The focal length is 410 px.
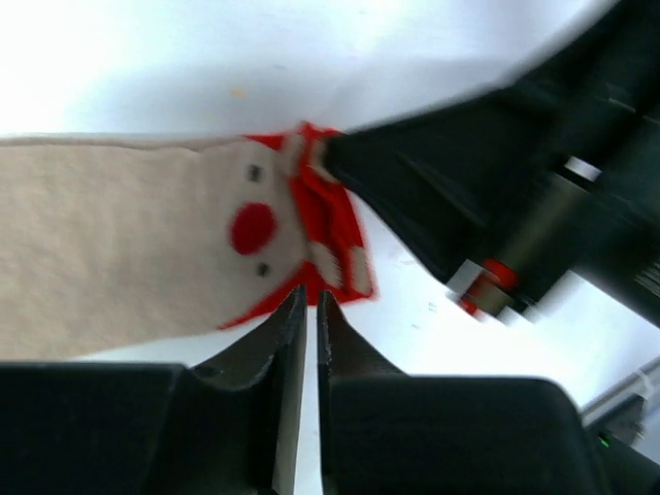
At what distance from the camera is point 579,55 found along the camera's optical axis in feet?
0.353

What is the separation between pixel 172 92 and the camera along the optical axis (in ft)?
0.507

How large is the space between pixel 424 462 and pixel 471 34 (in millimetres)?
240

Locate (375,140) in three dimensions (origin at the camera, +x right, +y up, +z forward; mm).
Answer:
(18, 42, 154)

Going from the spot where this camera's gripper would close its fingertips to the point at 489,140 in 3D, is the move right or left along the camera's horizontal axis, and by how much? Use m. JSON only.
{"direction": "right", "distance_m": 0.057}

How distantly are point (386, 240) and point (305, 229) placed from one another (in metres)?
0.053

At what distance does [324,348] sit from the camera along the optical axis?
0.092m

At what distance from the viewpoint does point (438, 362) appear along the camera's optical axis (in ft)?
0.908

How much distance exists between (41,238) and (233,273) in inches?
2.95

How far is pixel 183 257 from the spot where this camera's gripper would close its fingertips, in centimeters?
6.3

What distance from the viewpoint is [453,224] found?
140 mm

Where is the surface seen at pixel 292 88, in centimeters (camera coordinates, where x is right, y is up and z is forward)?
(-1.6, 7.1, 17.7)

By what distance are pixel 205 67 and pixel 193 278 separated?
0.288 ft

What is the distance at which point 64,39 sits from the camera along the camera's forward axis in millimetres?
135

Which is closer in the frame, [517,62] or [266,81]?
[266,81]

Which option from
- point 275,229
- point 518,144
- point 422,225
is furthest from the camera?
point 275,229

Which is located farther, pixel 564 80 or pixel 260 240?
pixel 260 240

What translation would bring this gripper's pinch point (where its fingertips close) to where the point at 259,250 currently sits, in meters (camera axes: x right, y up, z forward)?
(-0.027, 0.018, 0.041)

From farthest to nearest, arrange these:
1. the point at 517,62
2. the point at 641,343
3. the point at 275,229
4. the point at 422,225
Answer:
the point at 641,343 → the point at 517,62 → the point at 275,229 → the point at 422,225

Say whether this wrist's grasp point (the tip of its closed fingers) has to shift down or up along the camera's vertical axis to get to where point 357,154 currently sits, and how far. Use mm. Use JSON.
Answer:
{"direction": "up", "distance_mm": 55}

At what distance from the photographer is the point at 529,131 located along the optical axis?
4.67 inches

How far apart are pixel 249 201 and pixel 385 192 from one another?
6.3 centimetres

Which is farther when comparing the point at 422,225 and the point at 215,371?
the point at 422,225

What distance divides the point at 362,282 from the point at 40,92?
0.151m

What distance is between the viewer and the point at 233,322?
193 millimetres

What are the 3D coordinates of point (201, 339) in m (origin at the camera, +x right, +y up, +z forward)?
(-0.059, -0.042, 0.188)

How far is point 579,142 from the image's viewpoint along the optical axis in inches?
4.07
